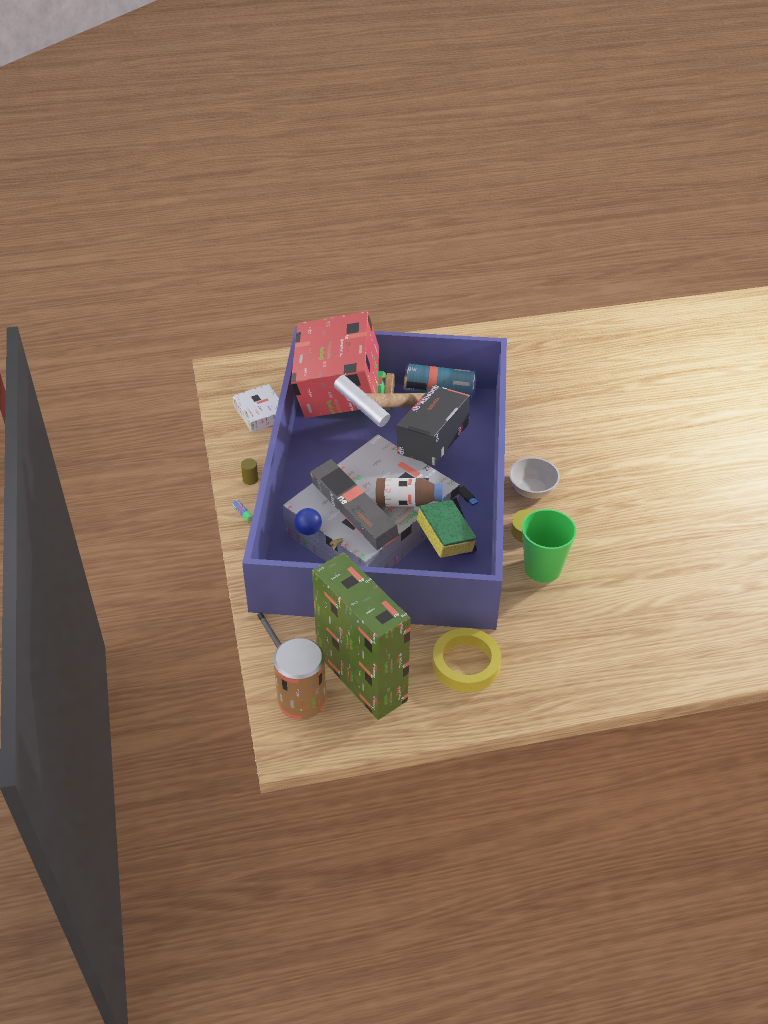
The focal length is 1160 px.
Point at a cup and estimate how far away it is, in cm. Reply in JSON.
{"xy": [546, 535], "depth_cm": 193.9}
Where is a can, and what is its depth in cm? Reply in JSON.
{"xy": [300, 678], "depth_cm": 166.1}
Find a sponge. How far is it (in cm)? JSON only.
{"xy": [446, 528], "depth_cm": 187.6}
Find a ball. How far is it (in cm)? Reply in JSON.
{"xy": [308, 521], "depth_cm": 187.4}
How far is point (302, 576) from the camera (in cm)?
180.4
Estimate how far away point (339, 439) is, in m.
2.161
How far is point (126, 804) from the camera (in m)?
2.611
